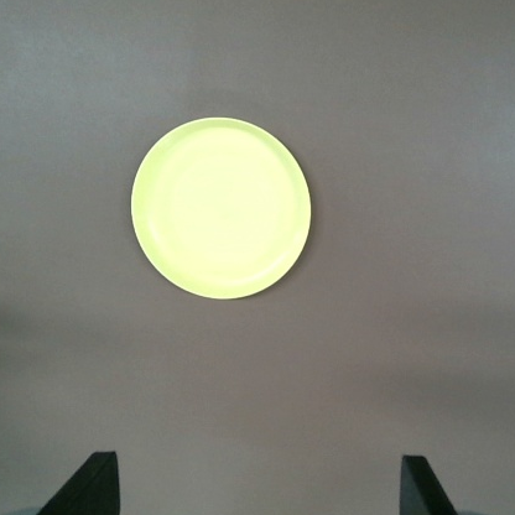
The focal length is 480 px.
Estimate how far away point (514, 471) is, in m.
0.576
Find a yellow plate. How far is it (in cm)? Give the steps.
Location: (220, 197)
Opposite edges: (131, 207), (310, 207)
Size in the image = 310 − 131 = 179 px
True size ≈ 18.7 cm
Depth = focal length × true size ÷ size in the image = 480 × 18.7 ÷ 179 = 50.1 cm
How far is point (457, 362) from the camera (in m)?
0.546
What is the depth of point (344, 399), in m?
0.559
